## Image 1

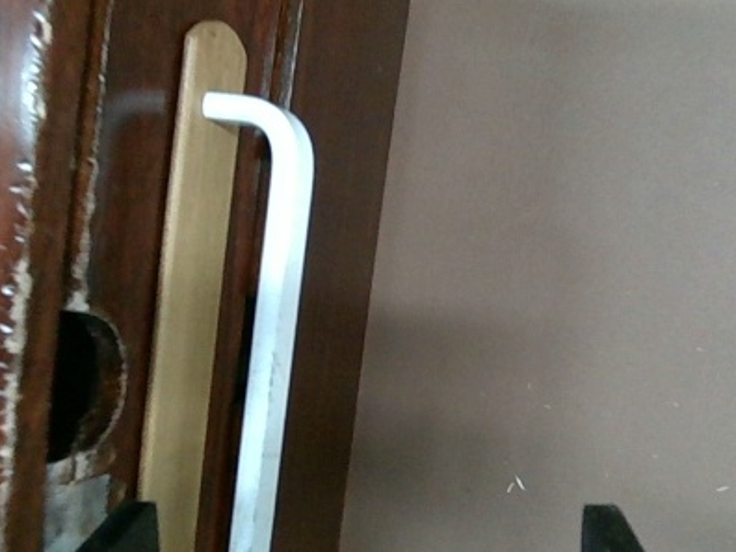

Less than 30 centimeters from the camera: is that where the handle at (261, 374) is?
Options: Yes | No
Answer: Yes
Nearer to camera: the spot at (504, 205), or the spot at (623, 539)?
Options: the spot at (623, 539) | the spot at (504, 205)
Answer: the spot at (623, 539)
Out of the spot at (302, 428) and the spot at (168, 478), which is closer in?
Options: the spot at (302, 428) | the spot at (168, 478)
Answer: the spot at (168, 478)
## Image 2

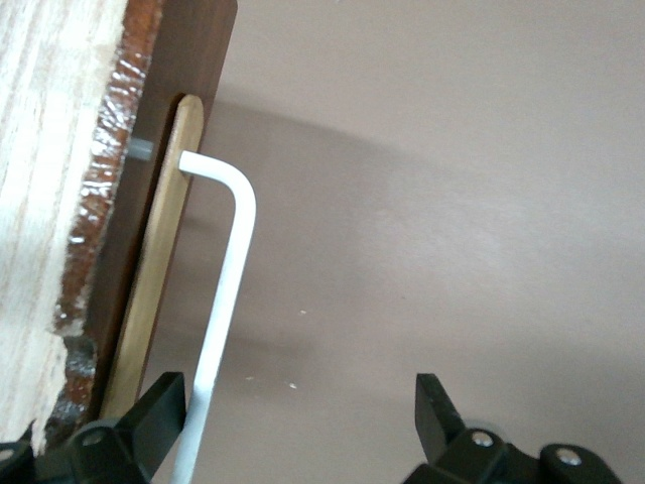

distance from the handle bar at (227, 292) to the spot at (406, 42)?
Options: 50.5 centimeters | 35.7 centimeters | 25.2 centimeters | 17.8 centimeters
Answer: 25.2 centimeters
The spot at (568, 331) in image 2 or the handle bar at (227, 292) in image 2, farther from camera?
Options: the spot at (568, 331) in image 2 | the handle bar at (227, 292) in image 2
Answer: the spot at (568, 331) in image 2
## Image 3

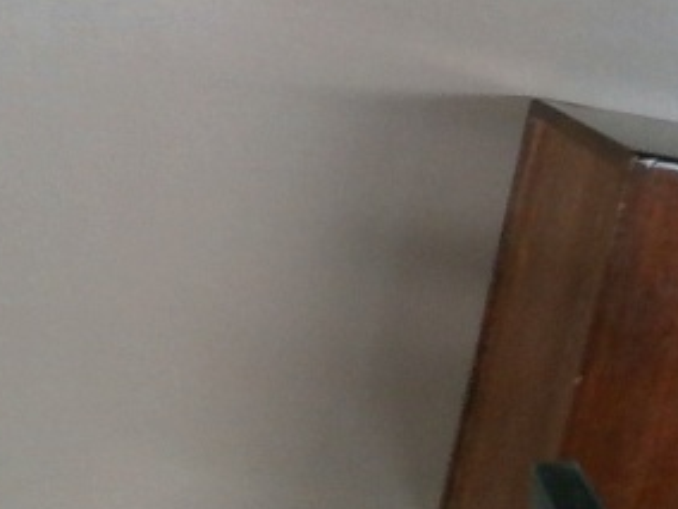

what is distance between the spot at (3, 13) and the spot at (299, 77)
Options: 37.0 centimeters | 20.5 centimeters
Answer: 20.5 centimeters
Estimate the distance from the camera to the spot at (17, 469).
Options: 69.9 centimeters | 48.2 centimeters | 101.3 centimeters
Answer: 69.9 centimeters
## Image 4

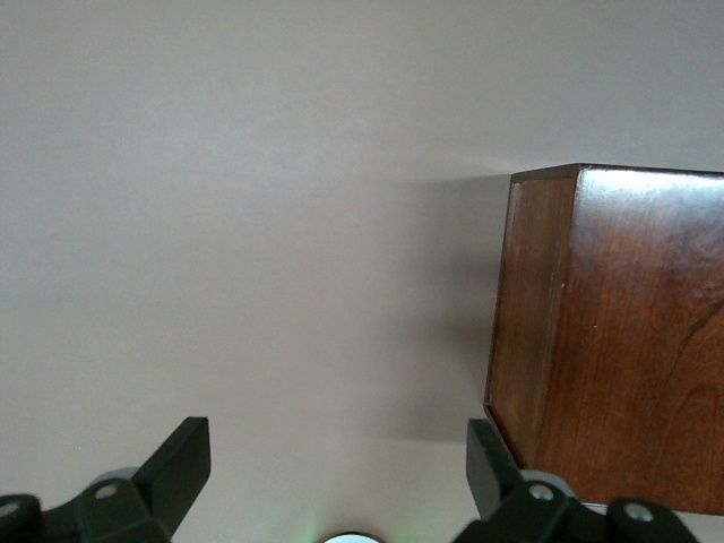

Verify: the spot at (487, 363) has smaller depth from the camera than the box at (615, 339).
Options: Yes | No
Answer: No
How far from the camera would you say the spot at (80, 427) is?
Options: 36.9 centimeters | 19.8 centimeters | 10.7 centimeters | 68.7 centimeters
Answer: 68.7 centimeters
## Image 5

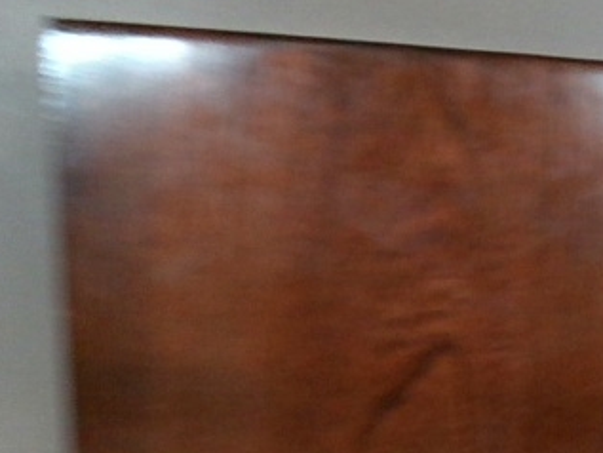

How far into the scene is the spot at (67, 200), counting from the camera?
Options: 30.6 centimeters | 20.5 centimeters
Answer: 30.6 centimeters
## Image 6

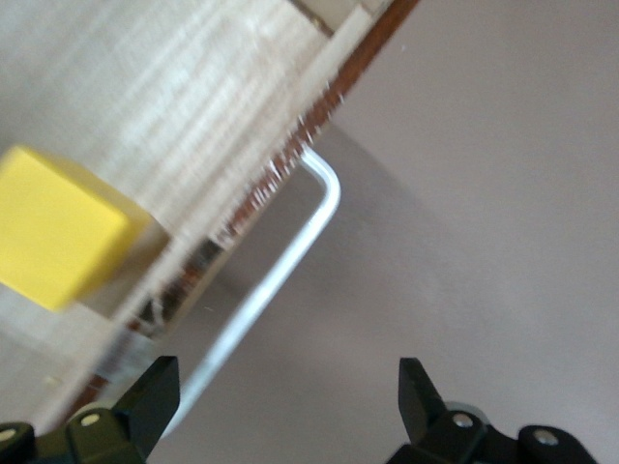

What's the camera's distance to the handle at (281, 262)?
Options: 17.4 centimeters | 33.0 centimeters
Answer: 33.0 centimeters
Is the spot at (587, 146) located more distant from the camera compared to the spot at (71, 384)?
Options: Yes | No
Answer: Yes
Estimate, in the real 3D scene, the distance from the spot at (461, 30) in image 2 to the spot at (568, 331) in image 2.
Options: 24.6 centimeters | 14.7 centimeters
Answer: 24.6 centimeters
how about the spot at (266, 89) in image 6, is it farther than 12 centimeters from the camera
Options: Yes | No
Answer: Yes
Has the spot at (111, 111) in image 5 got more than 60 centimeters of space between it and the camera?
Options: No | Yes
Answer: No
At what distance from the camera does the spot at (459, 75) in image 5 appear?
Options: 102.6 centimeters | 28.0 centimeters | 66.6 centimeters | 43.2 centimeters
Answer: 28.0 centimeters
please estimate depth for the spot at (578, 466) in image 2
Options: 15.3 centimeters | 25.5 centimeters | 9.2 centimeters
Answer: 9.2 centimeters
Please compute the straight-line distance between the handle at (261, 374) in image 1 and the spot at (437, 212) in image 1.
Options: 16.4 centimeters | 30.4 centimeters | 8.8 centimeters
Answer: 16.4 centimeters
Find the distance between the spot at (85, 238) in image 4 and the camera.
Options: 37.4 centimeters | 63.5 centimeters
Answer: 63.5 centimeters
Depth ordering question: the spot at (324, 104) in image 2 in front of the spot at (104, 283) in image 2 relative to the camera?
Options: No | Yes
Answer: No
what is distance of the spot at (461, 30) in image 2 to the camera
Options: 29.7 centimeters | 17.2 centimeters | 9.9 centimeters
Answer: 29.7 centimeters
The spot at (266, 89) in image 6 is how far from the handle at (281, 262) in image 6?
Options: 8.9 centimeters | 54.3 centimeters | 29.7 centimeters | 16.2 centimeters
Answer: 16.2 centimeters
